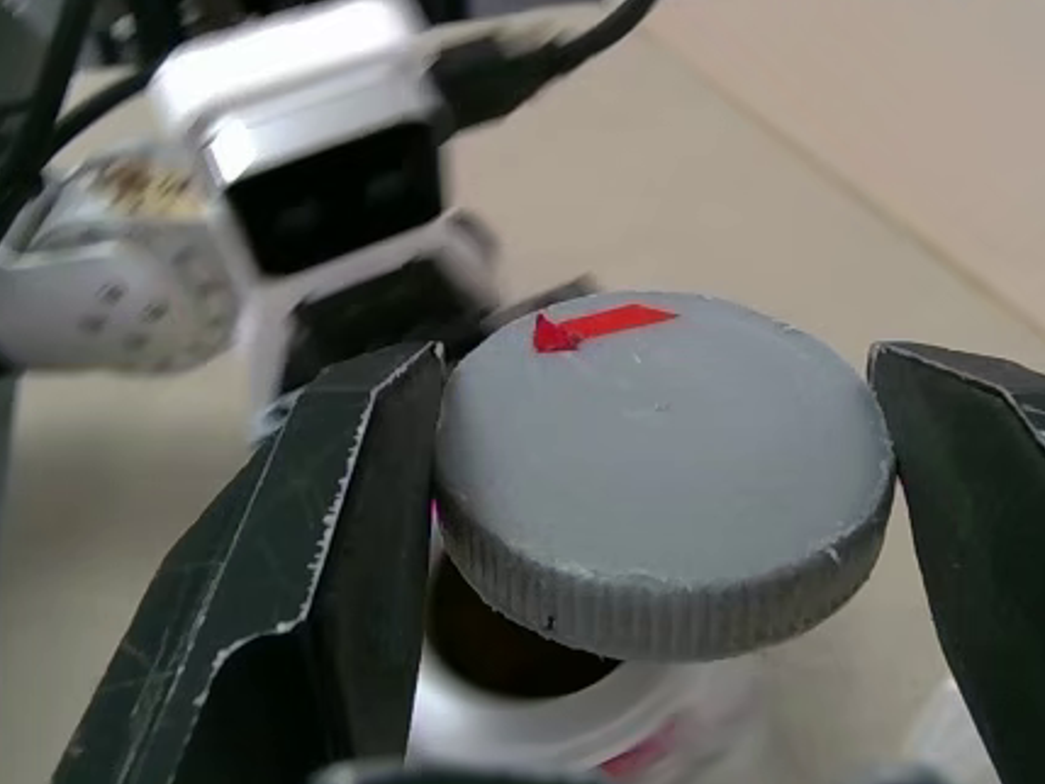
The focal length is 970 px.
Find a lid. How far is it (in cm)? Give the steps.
Position in the image: (671, 466)
Edges: (440, 465), (892, 489)
Apparent size = √((892 − 440)² + (489 − 465)²) = 453 px
Actual size ≈ 4.4 cm
Distance from the camera = focal length × actual size ÷ apparent size = 970 × 4.4 ÷ 453 = 9.4 cm
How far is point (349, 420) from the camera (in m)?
0.077
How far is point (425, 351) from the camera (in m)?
0.098
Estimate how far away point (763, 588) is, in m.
0.082
